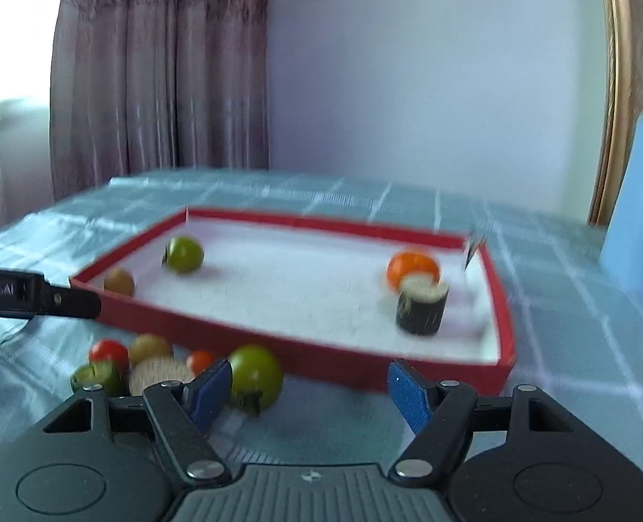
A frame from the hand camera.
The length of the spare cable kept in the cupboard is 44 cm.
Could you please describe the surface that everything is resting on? The things are resting on a table covered with a blue-green cloth that has a pattern of pale crossing lines.
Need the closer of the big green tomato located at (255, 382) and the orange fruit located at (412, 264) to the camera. the big green tomato
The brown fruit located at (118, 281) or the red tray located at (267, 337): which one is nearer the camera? the red tray
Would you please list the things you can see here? I can see a red-rimmed tray with a white base, several small round fruits in green, red, orange and brown, a dark cylindrical piece with a pale top, a checked cloth, a curtain and black gripper parts.
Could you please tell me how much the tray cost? I'm sorry, but I can't tell the tray's price from a photo.
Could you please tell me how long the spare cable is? It is 44 cm long.
